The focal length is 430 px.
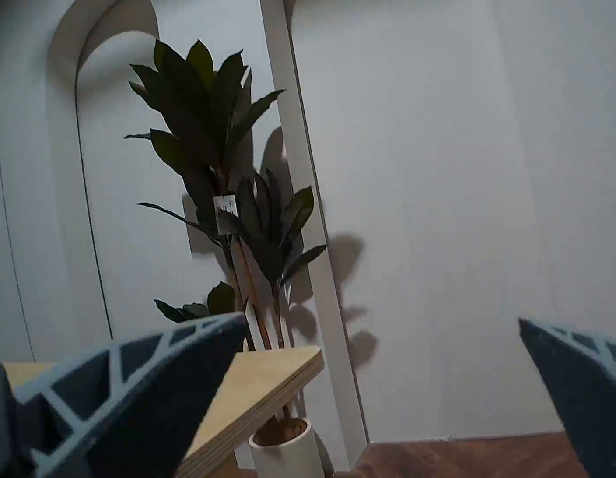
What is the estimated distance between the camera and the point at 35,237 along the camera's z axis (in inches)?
85.71

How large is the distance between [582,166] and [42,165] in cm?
233.8

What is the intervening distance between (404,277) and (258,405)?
4.204 feet

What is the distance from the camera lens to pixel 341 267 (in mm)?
1666

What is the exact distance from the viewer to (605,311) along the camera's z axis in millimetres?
1095

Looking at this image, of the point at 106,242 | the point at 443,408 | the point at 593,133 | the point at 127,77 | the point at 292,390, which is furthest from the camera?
the point at 106,242

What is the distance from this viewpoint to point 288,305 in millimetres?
1558

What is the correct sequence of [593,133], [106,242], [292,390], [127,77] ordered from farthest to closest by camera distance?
[106,242]
[127,77]
[593,133]
[292,390]

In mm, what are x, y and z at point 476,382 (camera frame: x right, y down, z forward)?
(588, 524, 1464)

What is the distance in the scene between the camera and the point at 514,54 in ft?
3.738

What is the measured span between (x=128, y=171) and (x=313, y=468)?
1556 mm

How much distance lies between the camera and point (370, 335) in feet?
5.371

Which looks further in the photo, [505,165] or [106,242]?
[106,242]

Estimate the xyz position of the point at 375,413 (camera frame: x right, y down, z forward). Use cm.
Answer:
(24.9, 68.4, 165.8)

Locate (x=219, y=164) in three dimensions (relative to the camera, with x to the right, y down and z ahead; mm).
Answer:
(-299, -242, 1442)

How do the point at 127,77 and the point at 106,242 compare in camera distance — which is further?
the point at 106,242

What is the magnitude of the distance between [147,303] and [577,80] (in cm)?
202.6

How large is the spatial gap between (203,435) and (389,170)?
1.356 metres

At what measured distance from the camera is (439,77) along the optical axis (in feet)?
4.649

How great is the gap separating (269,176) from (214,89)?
33.4cm

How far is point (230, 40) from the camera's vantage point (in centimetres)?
156.9

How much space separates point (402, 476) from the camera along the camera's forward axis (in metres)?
1.398

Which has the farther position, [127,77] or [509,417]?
[127,77]
